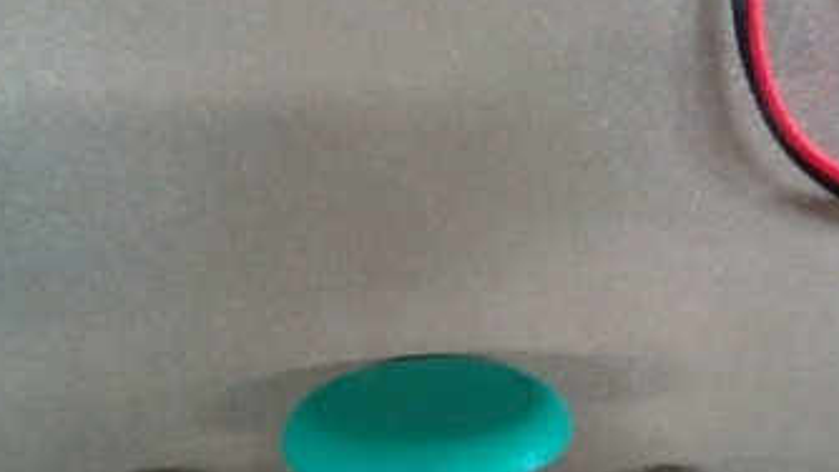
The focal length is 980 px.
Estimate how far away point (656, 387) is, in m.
0.149
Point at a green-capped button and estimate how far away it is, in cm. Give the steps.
Position in the image: (425, 443)
Edge pixels: (282, 443), (566, 443)
Apparent span = 566 - 282 = 284 px
Actual span: about 3.7 cm
Distance = focal length * actual span / apparent span = 980 * 3.7 / 284 = 12.8 cm
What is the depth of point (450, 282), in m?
0.148
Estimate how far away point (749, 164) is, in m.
0.148
